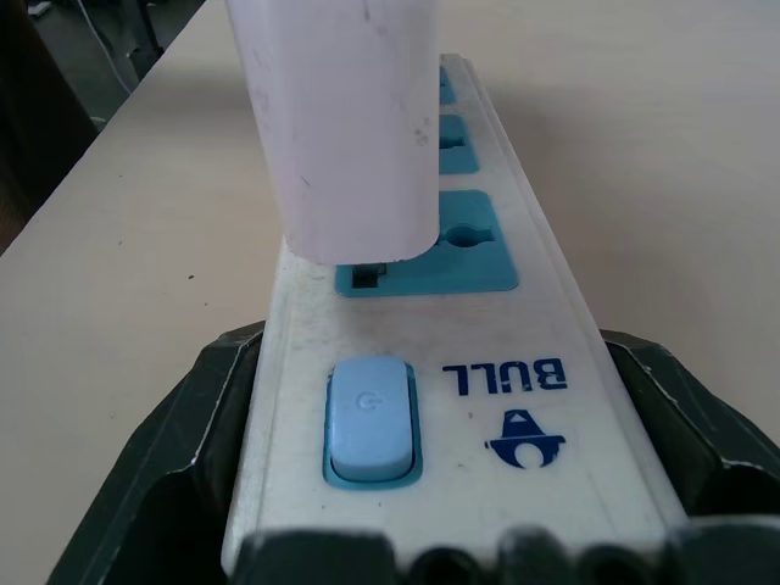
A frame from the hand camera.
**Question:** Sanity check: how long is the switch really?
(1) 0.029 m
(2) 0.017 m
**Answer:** 2

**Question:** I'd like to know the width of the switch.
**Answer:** 0.011 m.

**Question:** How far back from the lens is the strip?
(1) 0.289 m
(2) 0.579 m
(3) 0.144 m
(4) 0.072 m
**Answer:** 4

